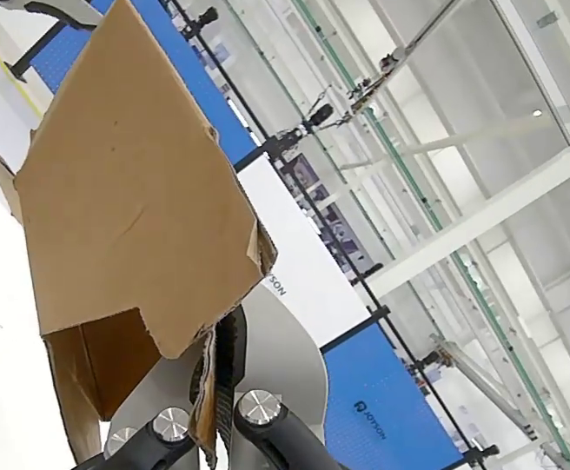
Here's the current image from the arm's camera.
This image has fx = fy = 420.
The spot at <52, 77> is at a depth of 255.8 cm.
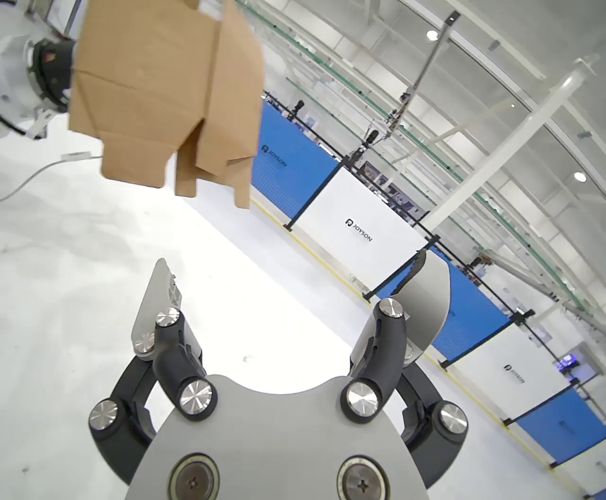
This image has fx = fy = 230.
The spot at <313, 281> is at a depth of 229.0 cm.
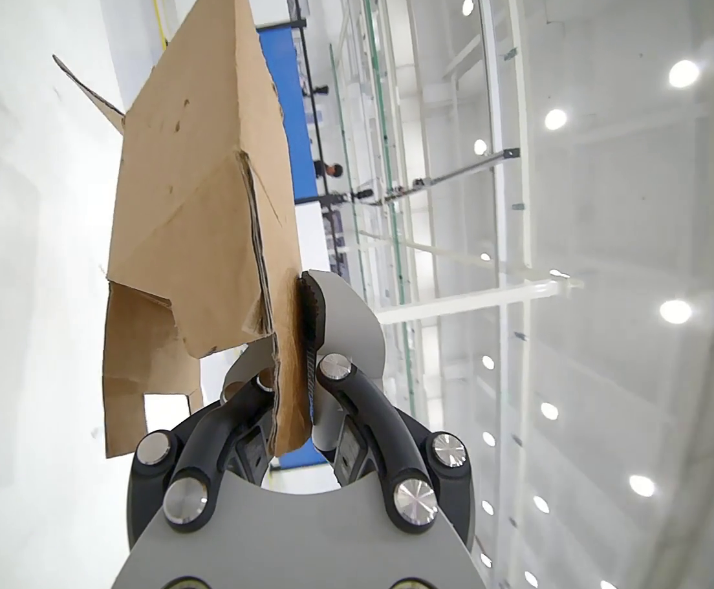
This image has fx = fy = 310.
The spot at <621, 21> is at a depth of 296.2 cm.
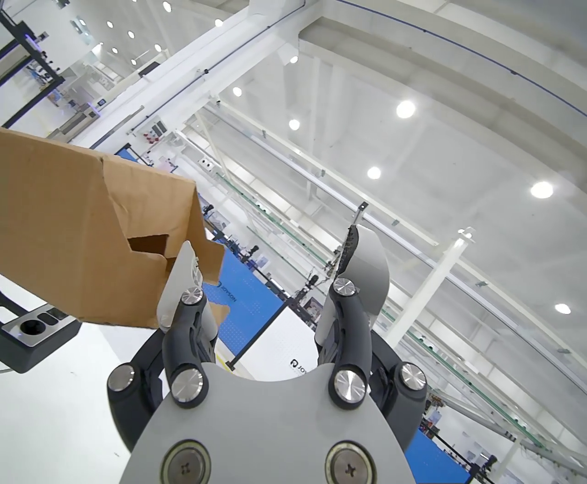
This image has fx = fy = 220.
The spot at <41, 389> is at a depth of 36.2 cm.
